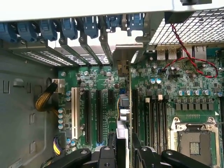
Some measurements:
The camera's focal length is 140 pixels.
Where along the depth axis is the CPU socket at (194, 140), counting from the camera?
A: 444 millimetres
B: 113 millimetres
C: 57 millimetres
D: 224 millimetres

D

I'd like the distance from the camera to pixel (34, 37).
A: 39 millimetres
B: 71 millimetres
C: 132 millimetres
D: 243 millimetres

C

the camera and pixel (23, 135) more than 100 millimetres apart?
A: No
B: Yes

B

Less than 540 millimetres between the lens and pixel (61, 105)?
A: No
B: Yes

B

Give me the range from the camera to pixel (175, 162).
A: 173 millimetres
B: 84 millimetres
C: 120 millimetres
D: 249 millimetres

B

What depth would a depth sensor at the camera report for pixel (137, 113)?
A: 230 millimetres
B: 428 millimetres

A

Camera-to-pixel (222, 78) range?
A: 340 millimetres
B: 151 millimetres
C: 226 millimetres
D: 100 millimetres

C

